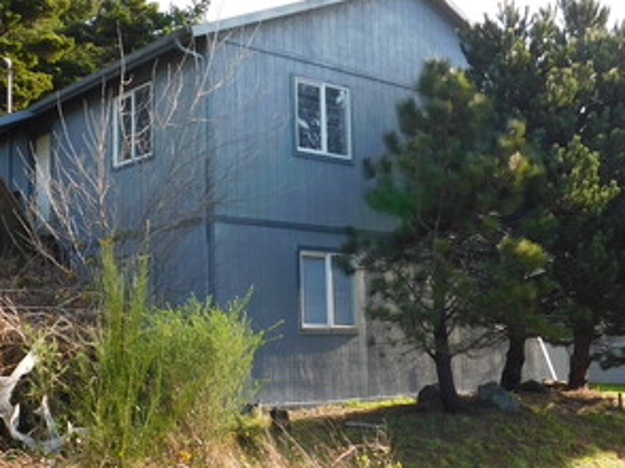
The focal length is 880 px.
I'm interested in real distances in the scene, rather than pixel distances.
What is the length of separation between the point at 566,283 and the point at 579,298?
350mm

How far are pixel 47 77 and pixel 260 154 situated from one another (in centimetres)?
1549

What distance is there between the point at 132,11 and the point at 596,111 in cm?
2399

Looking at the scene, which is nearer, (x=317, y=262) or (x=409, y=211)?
(x=409, y=211)

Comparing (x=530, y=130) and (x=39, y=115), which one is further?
(x=39, y=115)

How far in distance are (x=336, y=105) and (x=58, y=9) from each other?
14961 mm

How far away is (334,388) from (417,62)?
663 centimetres

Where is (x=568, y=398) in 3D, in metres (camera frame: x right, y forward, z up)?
(3.97, 13.95, -2.57)

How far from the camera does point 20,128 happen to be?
60.3ft

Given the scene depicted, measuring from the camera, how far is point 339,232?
1483cm

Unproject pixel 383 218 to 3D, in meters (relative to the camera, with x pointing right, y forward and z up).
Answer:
(1.22, 15.44, 0.27)

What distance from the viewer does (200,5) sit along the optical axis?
121 feet

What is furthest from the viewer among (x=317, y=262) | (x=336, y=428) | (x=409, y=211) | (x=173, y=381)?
(x=317, y=262)

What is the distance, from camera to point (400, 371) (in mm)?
15316

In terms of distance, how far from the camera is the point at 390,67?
16395 mm

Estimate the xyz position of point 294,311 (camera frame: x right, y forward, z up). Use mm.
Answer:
(-295, 13954, -1230)

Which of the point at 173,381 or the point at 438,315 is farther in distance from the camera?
the point at 438,315

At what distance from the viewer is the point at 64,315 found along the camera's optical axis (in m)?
7.93

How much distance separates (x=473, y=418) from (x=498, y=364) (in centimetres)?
522

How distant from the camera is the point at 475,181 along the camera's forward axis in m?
12.0

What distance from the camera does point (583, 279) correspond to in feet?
41.4

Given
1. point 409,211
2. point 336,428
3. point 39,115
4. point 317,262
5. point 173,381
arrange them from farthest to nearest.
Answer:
point 39,115, point 317,262, point 409,211, point 336,428, point 173,381

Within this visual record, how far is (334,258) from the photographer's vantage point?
13.7 metres
